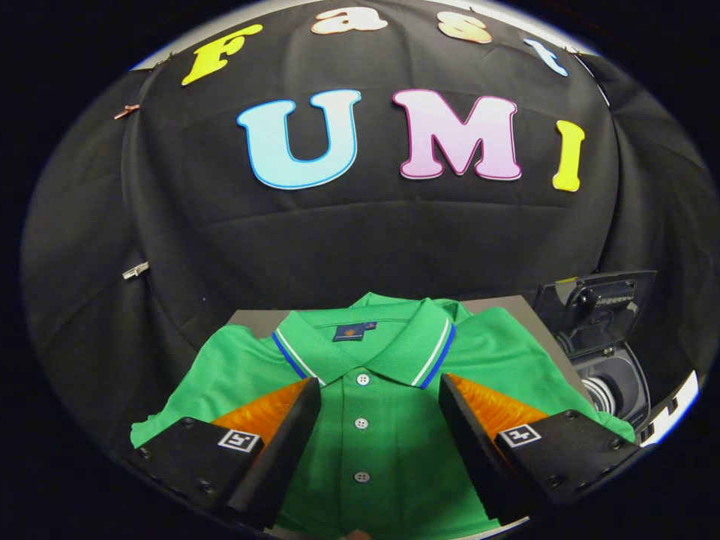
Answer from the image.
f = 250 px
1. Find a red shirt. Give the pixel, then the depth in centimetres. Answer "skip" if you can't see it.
skip
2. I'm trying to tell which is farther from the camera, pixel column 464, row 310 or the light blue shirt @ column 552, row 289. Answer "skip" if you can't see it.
skip
